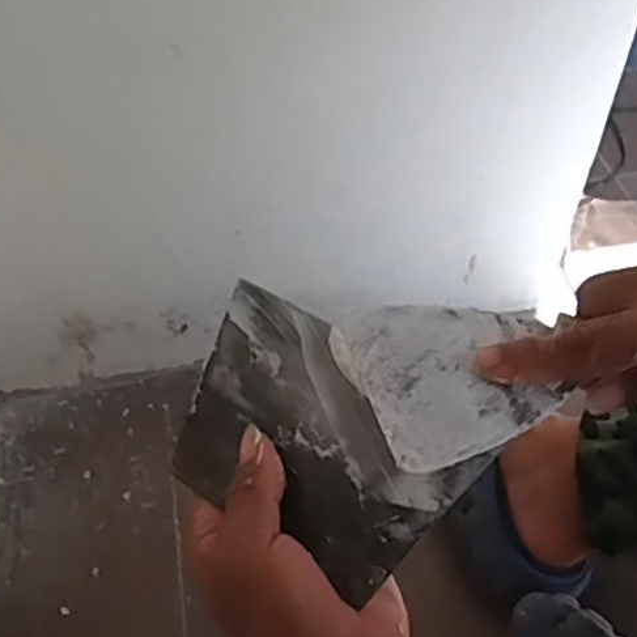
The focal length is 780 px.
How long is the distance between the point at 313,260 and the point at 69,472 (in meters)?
0.323

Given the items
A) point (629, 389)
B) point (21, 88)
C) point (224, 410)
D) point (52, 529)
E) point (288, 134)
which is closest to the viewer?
point (629, 389)

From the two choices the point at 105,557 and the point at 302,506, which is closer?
the point at 302,506

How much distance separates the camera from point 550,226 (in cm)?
79.1

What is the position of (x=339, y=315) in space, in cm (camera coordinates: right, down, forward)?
(2.2, -0.3, 82.1)

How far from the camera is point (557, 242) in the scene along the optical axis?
0.815m

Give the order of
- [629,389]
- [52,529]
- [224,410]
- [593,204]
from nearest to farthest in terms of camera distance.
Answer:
[629,389], [224,410], [52,529], [593,204]

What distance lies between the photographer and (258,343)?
1.208 feet

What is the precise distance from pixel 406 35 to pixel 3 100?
1.001 feet

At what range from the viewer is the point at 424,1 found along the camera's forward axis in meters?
0.571

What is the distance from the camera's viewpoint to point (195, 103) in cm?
61.3

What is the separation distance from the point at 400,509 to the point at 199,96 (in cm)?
40.3

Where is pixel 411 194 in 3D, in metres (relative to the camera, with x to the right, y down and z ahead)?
(0.085, -0.114, 0.717)

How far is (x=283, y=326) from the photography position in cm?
36.6

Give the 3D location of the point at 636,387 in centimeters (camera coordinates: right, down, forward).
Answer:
(12.5, 2.7, 30.4)

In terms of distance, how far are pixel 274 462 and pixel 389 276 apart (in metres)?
0.484

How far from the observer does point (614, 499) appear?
58.9cm

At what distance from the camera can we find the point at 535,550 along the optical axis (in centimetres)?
62.8

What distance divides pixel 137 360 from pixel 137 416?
0.204 feet

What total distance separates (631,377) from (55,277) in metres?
0.567

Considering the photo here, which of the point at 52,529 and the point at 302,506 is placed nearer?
the point at 302,506

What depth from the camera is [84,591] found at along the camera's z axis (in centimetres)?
69.2

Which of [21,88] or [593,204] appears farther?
[593,204]
